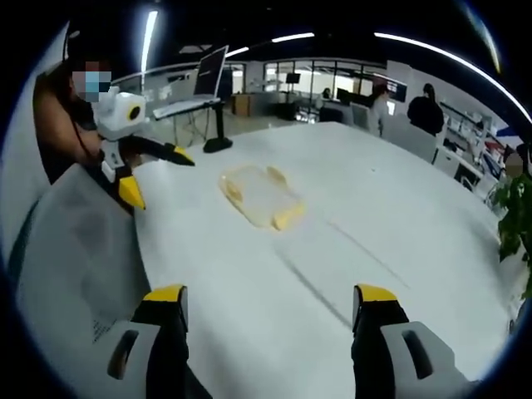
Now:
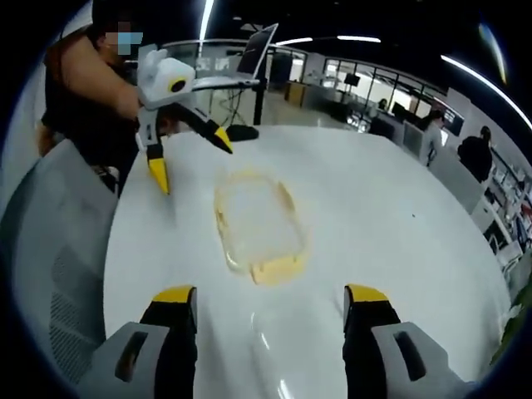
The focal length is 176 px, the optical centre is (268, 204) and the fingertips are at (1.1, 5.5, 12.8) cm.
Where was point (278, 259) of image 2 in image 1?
[289, 211]
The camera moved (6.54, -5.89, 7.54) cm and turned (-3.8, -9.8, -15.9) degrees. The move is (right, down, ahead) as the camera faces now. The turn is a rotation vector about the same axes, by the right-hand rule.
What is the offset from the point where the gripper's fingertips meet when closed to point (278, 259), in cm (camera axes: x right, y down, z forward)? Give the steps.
Match in image 1: (289, 211)
Lens distortion: small
Corrected for the turn = (289, 211) rotated by (3.8, 9.8, 15.9) degrees = (319, 209)
Parallax in y = 209 - 259 = -50 px
Pixels from centre = 209 - 204 = 5 px
Depth = (focal length · move down - pixels from centre · move ahead) / parallax = (176 · (-5.89) - 5 · 7.54) / (-50) = (-1036.64 - 37.7) / (-50) = -1074.34 / (-50) = 21.5 cm
Right of the camera ≈ 1.3 cm
Down from the camera ≈ 7.1 cm
From the fingertips = (right, down, depth) - fingertips = (1.3, 7.1, 21.5) - (1.1, 5.5, 12.8) = (0.2, 1.6, 8.7) cm
Between the fingers? no
